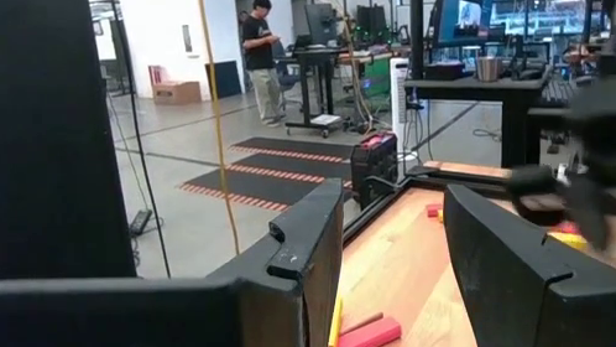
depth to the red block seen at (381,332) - 431 millimeters
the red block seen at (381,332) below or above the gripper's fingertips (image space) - below
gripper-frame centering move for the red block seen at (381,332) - 5 millimeters right, then 294 millimeters down
